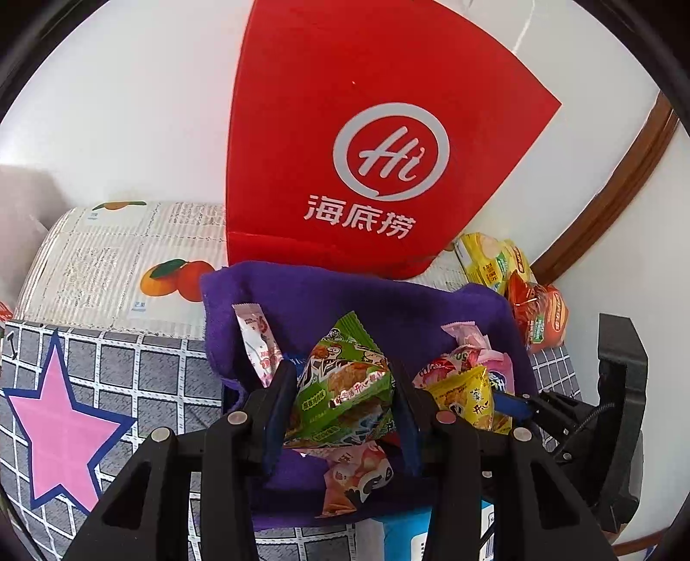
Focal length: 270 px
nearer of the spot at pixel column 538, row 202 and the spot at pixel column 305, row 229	the spot at pixel column 305, row 229
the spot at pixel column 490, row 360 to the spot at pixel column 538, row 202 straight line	14 in
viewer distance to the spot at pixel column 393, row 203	8 in
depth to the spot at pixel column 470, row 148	6 in
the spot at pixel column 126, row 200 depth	10 in
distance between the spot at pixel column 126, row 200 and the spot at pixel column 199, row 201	4 in
